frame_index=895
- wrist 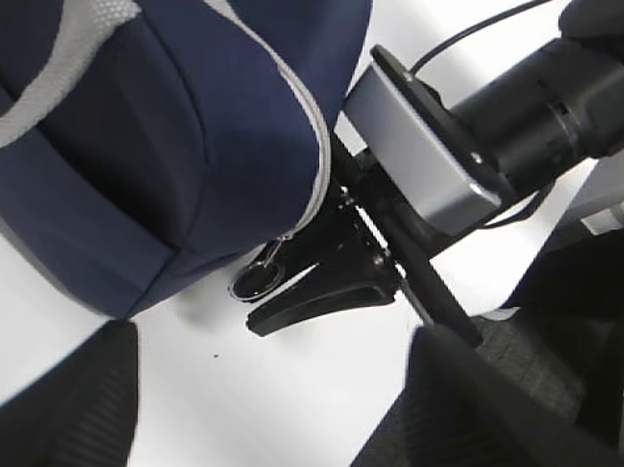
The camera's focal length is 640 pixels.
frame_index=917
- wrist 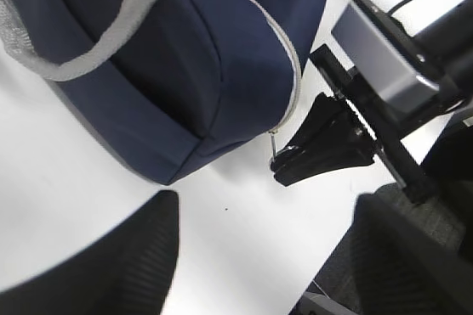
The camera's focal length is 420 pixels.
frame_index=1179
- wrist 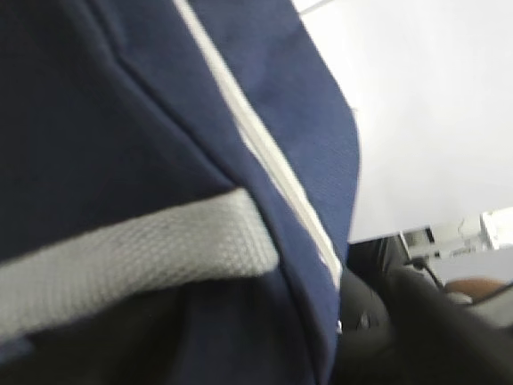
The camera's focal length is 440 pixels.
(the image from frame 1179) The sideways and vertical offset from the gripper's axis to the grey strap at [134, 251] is 35mm left and 26mm up.
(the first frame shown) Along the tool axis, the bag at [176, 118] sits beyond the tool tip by 89mm.
